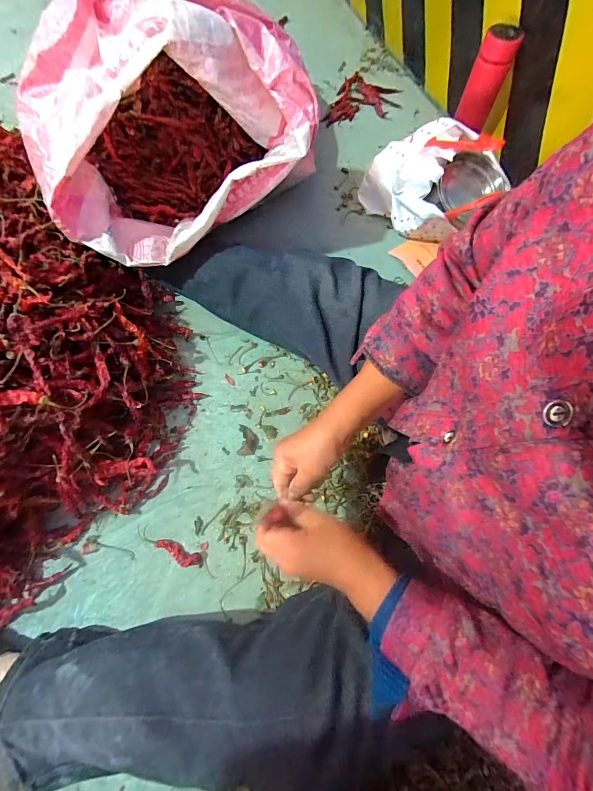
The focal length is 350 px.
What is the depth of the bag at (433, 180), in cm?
67.4
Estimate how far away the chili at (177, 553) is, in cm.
49.2
